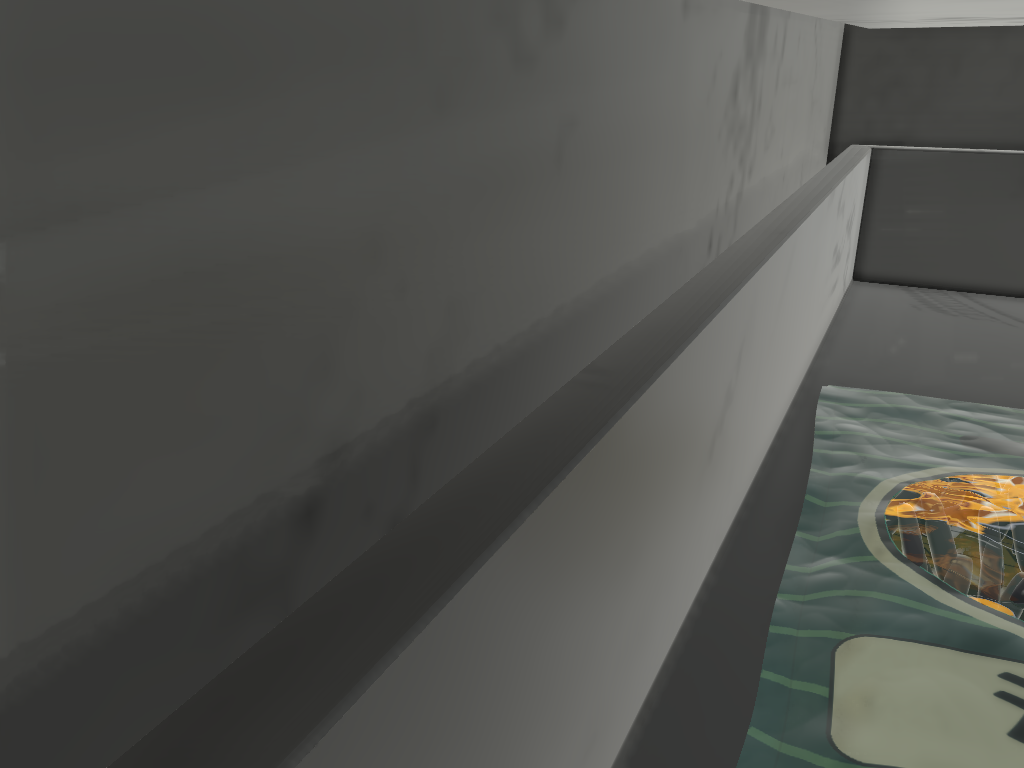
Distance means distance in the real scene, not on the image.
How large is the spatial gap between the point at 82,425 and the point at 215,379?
0.048 ft

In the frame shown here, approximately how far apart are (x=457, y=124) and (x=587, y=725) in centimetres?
9.0

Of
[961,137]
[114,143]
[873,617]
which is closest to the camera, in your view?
[114,143]

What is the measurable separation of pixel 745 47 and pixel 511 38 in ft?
0.521

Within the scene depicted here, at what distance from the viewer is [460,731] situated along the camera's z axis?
8.3 centimetres

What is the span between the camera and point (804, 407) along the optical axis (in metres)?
0.286

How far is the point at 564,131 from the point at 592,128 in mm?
13

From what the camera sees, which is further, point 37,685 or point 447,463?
point 447,463

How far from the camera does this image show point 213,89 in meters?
0.075

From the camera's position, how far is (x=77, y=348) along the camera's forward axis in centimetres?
6.7

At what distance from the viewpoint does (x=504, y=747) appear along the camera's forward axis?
3.71 inches

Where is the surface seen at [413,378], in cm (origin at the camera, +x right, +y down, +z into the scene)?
(-1.4, -0.1, 11.3)

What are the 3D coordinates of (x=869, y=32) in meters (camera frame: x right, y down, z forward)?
(0.193, -0.190, 0.441)

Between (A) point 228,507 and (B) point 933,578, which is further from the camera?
(B) point 933,578

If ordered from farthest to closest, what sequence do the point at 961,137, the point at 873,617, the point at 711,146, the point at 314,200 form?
the point at 961,137
the point at 711,146
the point at 873,617
the point at 314,200

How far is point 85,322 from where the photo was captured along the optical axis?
0.220 feet

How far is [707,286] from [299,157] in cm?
10.8

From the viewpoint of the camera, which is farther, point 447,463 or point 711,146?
point 711,146

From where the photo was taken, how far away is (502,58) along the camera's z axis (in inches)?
4.76

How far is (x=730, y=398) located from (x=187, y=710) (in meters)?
0.144

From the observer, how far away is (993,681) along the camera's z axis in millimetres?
144

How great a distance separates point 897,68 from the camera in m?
0.440

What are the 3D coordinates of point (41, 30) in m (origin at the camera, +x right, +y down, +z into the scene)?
(-0.035, -0.026, 0.060)
